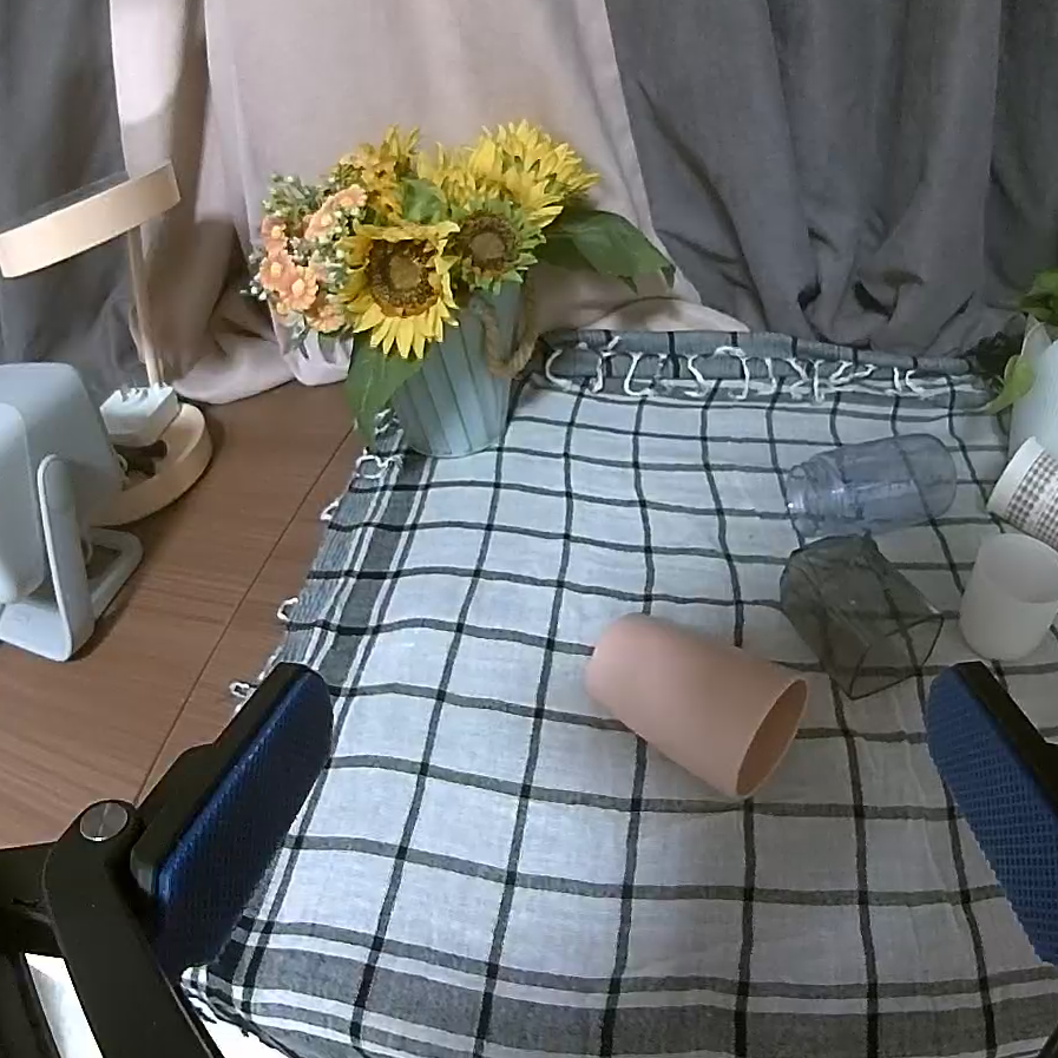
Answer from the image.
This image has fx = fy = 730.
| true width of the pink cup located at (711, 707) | 0.064 metres |
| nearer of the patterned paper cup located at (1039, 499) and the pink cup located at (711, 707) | the pink cup |
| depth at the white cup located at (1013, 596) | 0.397 metres |
